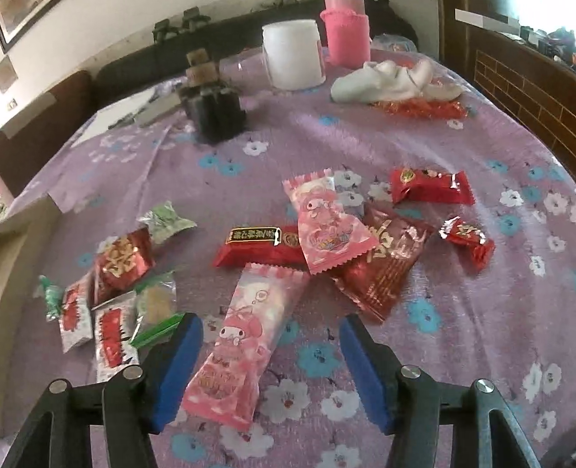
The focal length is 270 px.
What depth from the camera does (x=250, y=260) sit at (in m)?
0.172

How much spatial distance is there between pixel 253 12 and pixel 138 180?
1434 mm

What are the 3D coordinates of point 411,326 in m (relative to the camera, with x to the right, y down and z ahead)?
(0.068, 0.050, 0.133)

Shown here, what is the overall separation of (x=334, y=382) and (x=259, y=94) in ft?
1.265

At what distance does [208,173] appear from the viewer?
0.841ft

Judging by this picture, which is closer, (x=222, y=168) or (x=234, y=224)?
(x=234, y=224)

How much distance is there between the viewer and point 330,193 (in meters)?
0.184

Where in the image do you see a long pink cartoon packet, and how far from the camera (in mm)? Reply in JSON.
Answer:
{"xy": [245, 341], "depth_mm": 127}

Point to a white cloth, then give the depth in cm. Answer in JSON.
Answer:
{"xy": [392, 80], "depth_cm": 25.8}

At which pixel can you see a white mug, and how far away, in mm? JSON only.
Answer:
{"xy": [294, 54], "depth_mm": 327}

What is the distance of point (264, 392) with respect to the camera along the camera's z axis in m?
0.123

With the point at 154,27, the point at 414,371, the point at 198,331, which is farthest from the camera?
the point at 154,27

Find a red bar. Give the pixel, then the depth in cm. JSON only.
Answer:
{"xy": [263, 245], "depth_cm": 16.7}

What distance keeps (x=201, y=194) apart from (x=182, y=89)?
0.210 m

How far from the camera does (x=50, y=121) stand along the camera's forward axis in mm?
999

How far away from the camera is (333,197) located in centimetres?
18.1

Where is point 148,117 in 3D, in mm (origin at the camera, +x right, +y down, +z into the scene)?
(-245, -213, 414)

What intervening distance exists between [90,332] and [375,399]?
18.1 cm

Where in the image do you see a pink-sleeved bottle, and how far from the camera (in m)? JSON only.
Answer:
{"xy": [345, 25], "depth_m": 0.353}

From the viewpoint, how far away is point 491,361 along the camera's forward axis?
10.7 centimetres

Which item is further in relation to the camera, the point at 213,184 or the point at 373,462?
the point at 213,184

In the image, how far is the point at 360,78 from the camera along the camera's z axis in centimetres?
26.8
